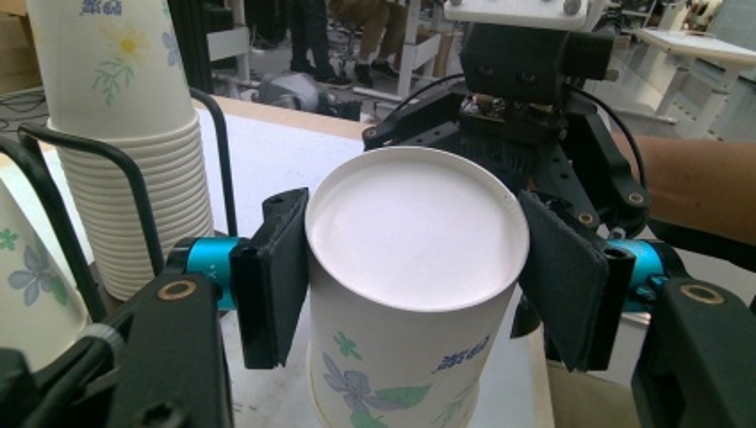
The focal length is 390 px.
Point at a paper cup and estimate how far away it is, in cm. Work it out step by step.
Position in the image: (416, 218)
Opposite edges: (311, 288), (512, 288)
Size in the image = 512 - 311 = 201 px
Actual size ~ 4.6 cm
Distance = focal length * actual size / size in the image = 390 * 4.6 / 201 = 8.9 cm
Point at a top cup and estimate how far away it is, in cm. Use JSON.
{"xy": [116, 90], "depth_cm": 18.2}
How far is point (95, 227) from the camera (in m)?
0.216
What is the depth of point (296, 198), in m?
0.098
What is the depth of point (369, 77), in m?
3.006
